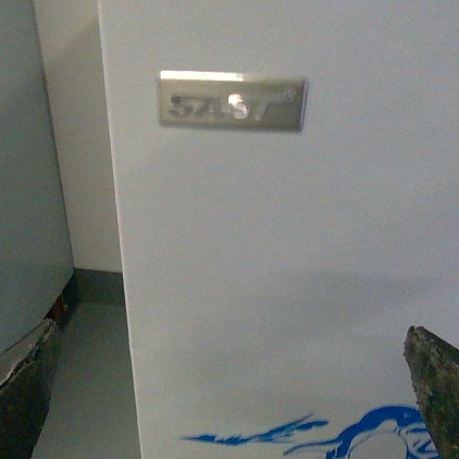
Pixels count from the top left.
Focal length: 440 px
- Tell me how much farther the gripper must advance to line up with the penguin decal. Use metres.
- It's 0.128 m.
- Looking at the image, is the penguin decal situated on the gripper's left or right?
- I'd say right.
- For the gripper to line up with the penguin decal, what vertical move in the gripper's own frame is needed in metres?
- Jog 0.231 m down.
